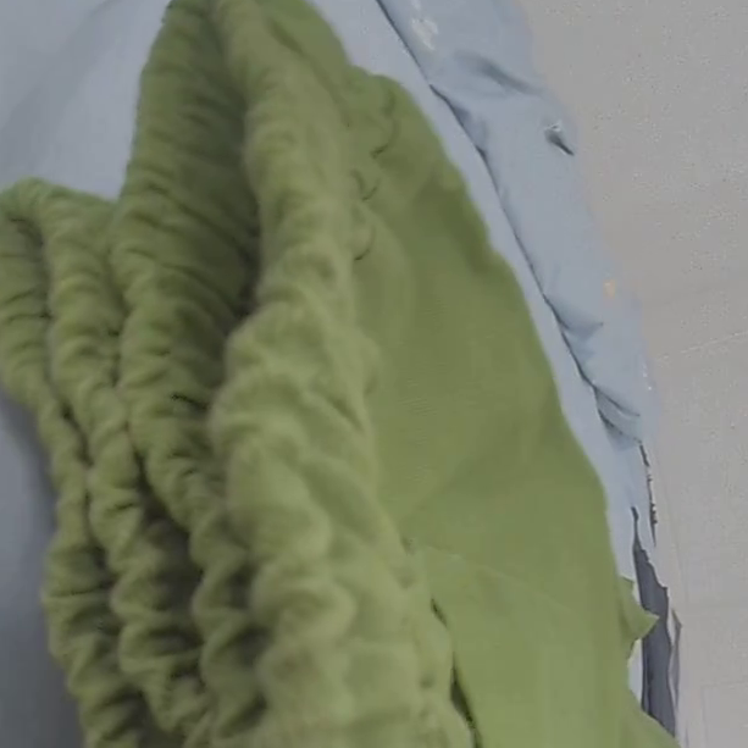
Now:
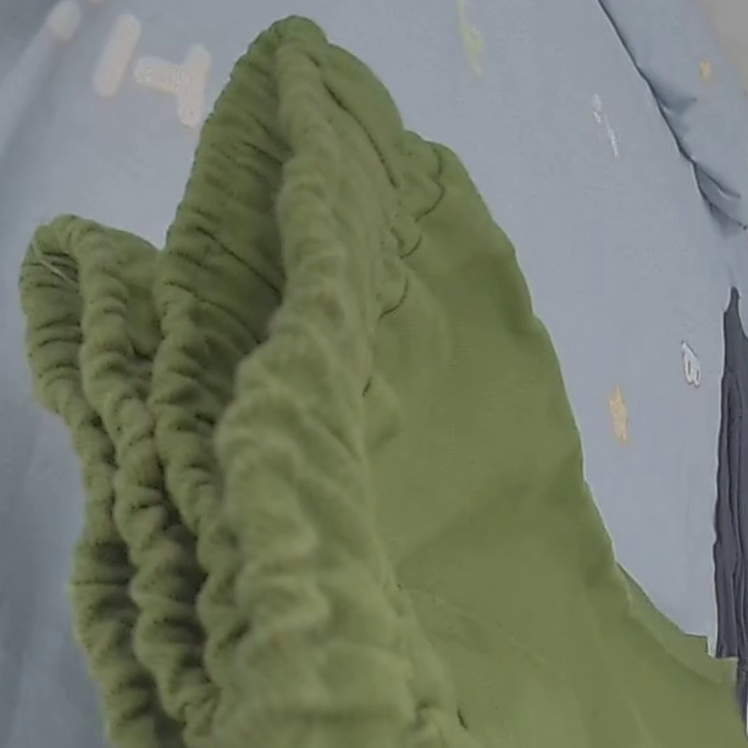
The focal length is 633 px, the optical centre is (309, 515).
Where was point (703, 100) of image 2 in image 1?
[606, 324]
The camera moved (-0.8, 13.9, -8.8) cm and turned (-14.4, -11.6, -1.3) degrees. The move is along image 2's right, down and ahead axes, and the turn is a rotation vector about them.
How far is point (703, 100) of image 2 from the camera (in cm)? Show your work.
In image 1: (606, 324)
Lens distortion: too large to triangulate
Depth ~ 58.1 cm
